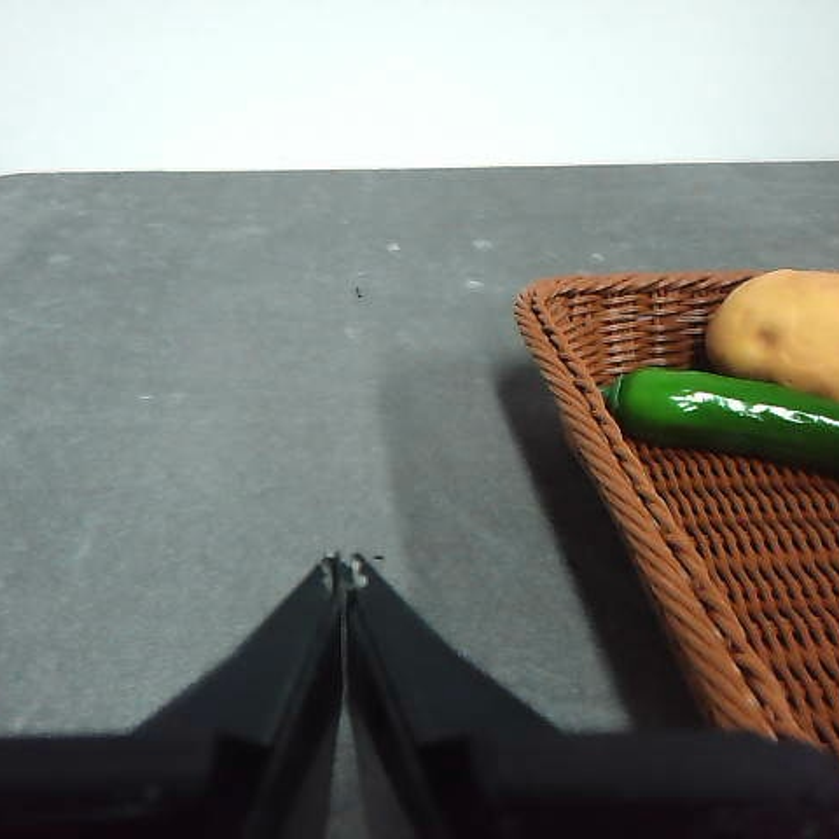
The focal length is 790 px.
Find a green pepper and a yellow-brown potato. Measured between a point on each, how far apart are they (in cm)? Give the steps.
Green pepper: pixel (693, 409), depth ≈ 32.9 cm
Yellow-brown potato: pixel (806, 331), depth ≈ 32.1 cm
Offset across the image ≈ 5.2 cm
Depth offset = 32.9 - 32.1 = 0.8 cm
Straight-line distance = sqrt(offset across the image^2 + depth offset^2) = sqrt(5.2^2 + 0.8^2) = 5.3 cm
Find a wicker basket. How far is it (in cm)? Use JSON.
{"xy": [762, 558], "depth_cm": 28.7}
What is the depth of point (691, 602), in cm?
20.4
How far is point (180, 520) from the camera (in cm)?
32.7
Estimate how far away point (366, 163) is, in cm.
75.6
